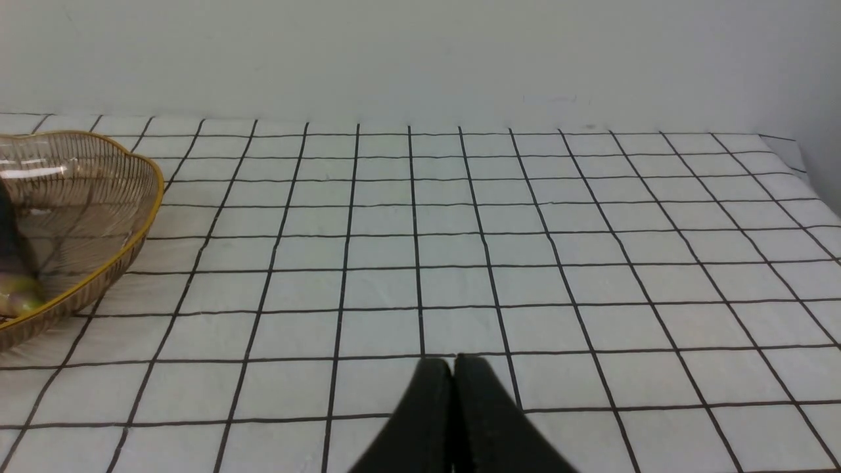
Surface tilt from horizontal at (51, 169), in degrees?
47
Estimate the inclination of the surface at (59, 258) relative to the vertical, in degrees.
89
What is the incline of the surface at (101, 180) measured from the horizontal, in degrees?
55
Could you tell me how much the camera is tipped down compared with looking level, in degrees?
36
